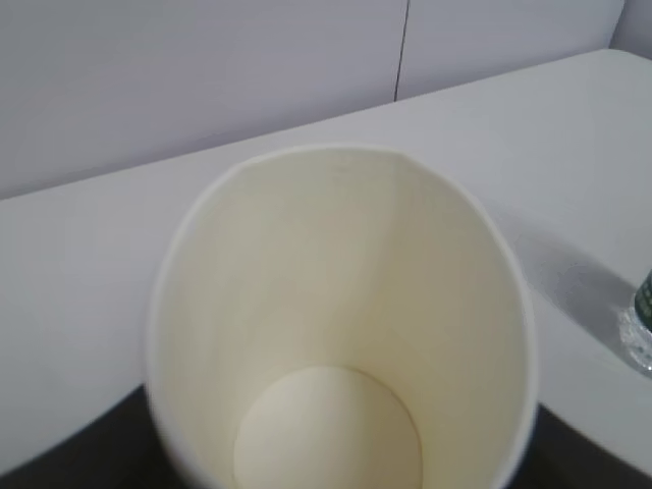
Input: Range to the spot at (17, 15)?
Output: 12.5 inches
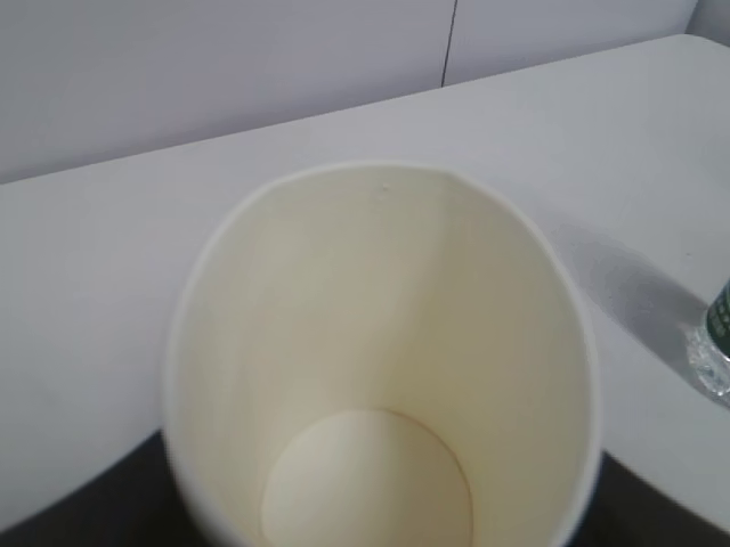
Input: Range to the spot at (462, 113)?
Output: 18.8 inches
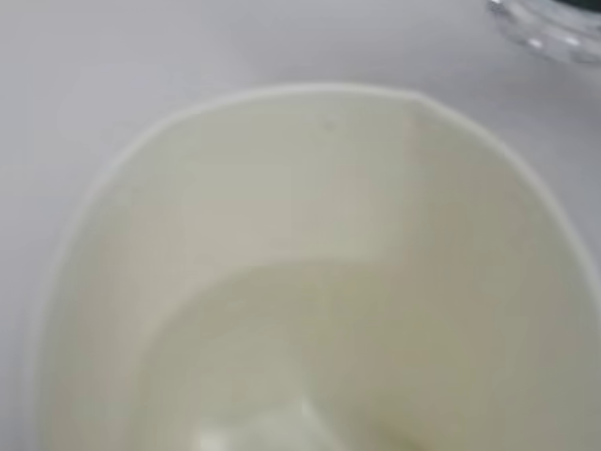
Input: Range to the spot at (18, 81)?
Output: 12.9 inches
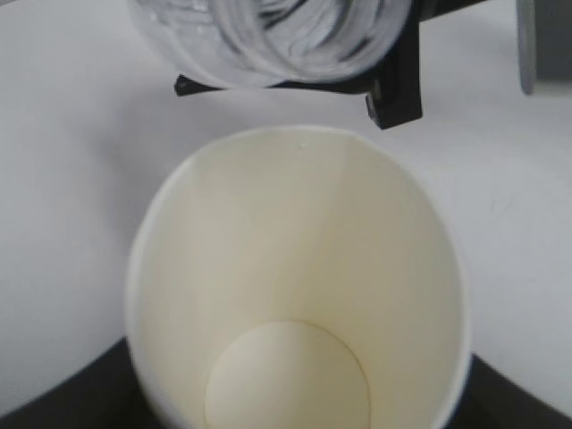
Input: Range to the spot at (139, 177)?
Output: 10.4 inches
